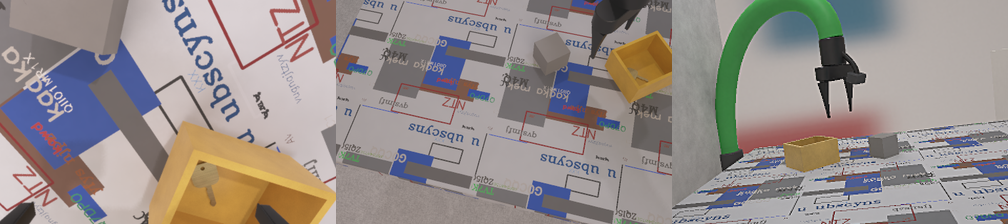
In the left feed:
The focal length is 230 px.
Q: how far is the key in front of gripper along the direction its pointing
No need to be exact.
A: 4 inches
Q: hmm, the bin... left of my hand or right?
A: right
Q: what's the in-plane offset to the block from the tool tip's line
No need to be exact.
A: left 2 inches, then up 3 inches
Q: Camera view: the key left or right of the gripper?
A: right
Q: Ignoring left-right and up-down, how far ahead of the fingers along the approach axis is the bin? No need to be exact.
A: 5 inches
